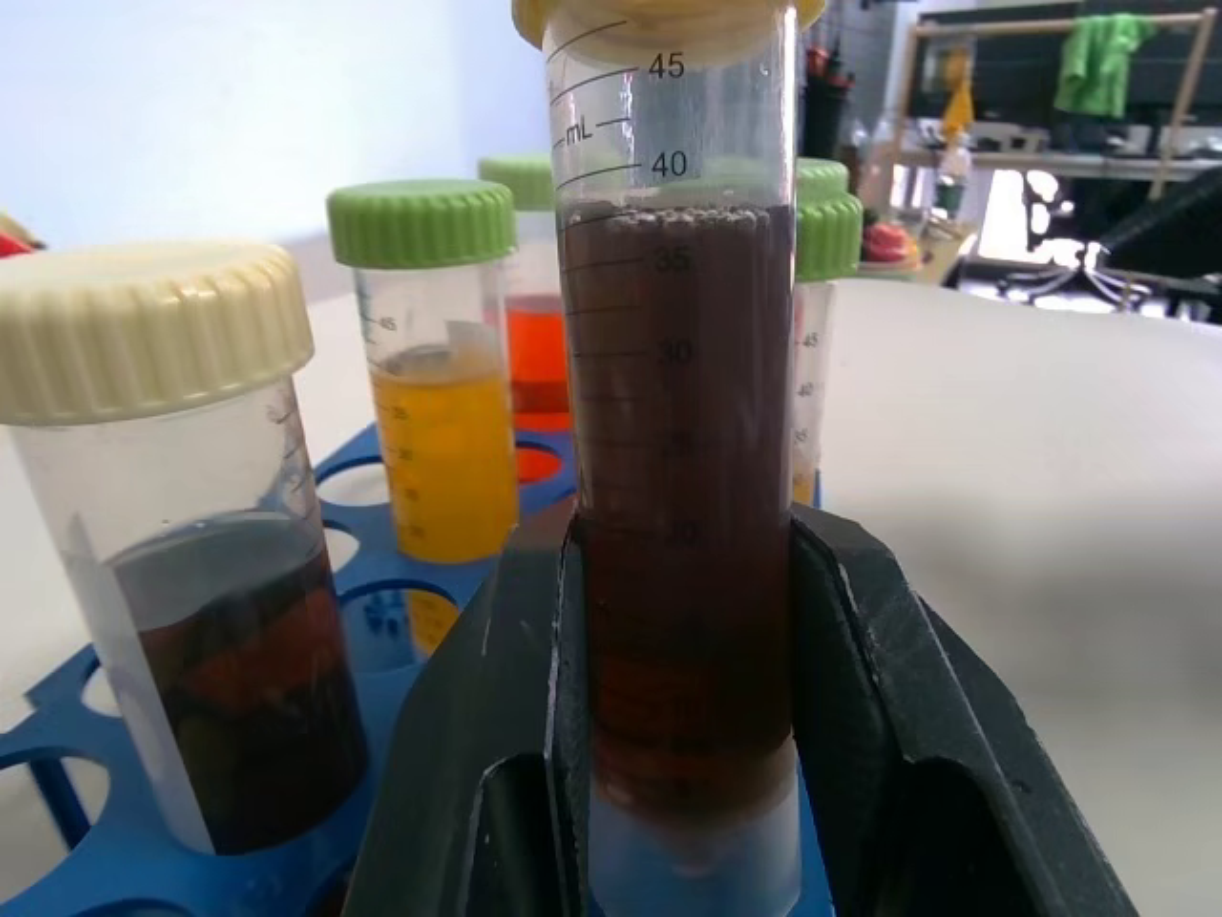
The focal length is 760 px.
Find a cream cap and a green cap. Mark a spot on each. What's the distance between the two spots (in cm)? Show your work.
Cream cap: at (117, 333), depth ≈ 6.9 cm
Green cap: at (388, 224), depth ≈ 13.0 cm
Offset across the image ≈ 3.0 cm
Depth offset = 13.0 − 6.9 = 6.1 cm
Total distance = √(offset across the image² + depth offset²) = √(3.0² + 6.1²) = 6.8 cm
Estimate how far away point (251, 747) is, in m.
0.094
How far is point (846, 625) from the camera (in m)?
0.068
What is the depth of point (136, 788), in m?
0.108
